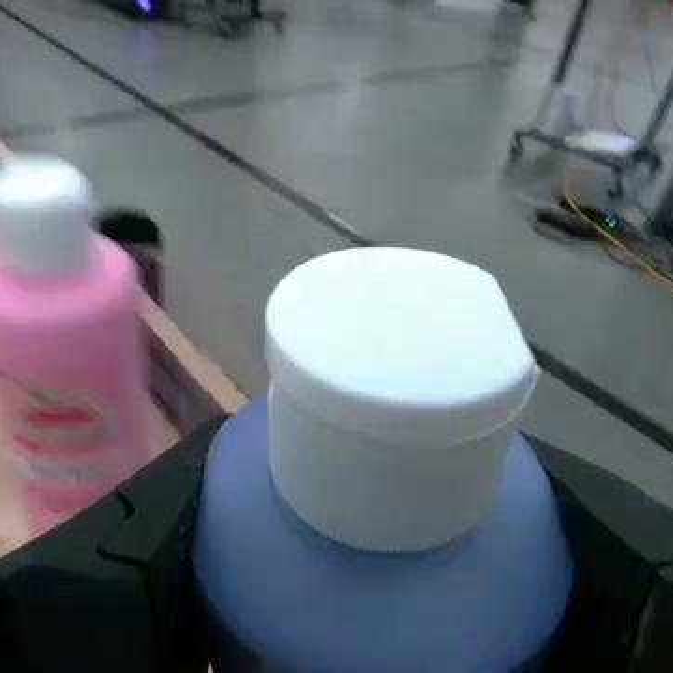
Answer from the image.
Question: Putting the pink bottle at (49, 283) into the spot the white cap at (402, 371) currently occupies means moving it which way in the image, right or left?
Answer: Right

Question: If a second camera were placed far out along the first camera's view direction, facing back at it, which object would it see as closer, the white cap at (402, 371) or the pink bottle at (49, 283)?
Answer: The pink bottle

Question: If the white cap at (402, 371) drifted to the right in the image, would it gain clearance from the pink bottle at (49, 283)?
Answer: Yes

